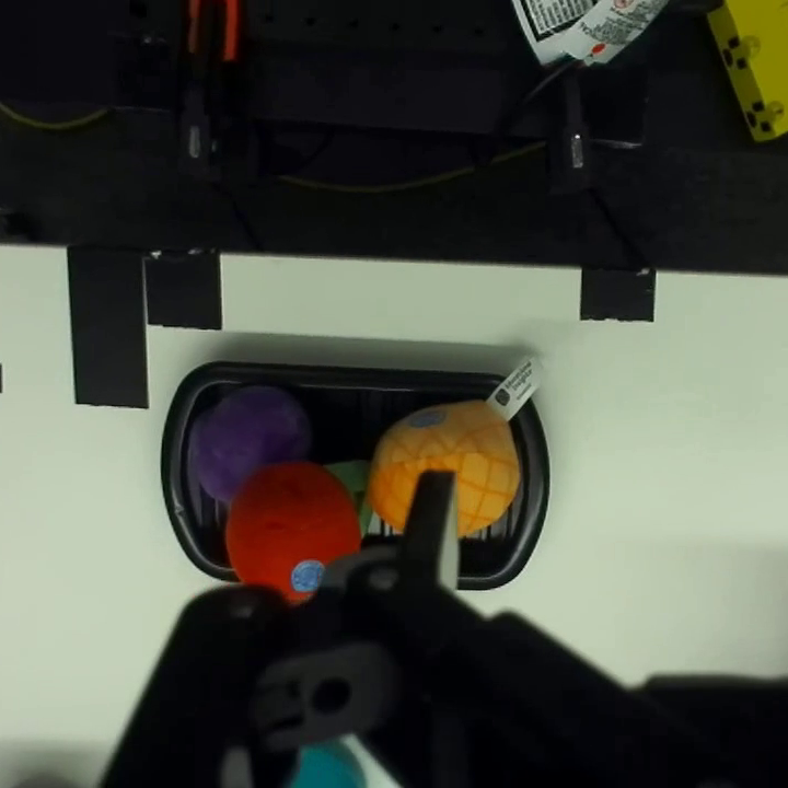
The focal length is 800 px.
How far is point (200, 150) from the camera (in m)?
0.47
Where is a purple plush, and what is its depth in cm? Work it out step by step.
Pixel: (250, 433)
Edge pixels: (192, 469), (300, 406)
Apparent span = sqrt((300 - 192)**2 + (469 - 406)**2) = 125 px
Physical span ~ 7.9 cm
Depth = focal length * physical span / apparent span = 800 * 7.9 / 125 = 50.6 cm
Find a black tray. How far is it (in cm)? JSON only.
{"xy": [357, 401], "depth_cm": 53.7}
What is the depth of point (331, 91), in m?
0.51
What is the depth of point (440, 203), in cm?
129.8
